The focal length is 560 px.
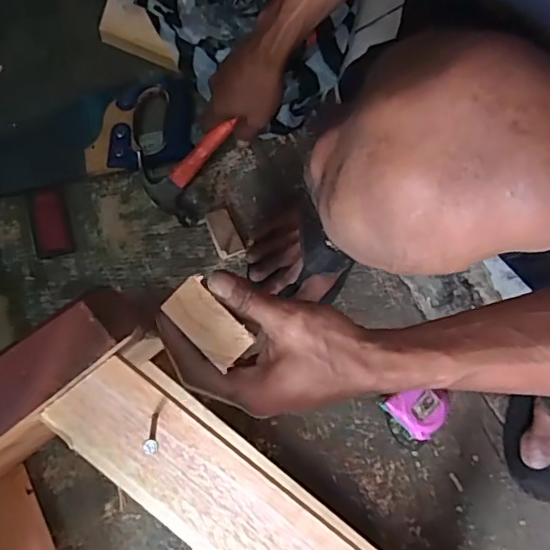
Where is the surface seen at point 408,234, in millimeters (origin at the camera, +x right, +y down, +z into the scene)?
(57, -18, 248)

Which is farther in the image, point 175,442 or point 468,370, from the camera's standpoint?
point 468,370

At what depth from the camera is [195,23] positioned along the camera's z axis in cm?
63.1

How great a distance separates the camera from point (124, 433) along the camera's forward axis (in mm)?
318

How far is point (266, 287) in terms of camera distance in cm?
64.2

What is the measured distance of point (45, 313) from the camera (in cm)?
62.2

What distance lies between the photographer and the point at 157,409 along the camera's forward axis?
322mm

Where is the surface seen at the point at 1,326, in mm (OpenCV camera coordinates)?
(-312, 58, 614)

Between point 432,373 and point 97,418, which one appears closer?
point 97,418

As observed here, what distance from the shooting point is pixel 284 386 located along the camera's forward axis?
359 millimetres

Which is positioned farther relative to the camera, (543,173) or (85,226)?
(85,226)

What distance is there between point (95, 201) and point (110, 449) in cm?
40.4

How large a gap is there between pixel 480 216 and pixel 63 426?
243mm

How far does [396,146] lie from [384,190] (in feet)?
0.062

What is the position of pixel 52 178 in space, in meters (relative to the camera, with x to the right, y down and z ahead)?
(-0.272, -0.118, 0.653)

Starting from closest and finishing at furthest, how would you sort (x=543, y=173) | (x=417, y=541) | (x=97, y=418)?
(x=543, y=173) → (x=97, y=418) → (x=417, y=541)

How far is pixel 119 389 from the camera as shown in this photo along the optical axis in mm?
322

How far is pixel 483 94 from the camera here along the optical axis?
0.221 meters

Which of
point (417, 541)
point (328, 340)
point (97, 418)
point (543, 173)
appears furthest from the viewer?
point (417, 541)

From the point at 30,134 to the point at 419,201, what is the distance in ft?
1.896

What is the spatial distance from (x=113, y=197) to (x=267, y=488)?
0.437 meters

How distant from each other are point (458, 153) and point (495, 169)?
1.5cm

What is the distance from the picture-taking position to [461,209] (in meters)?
0.231
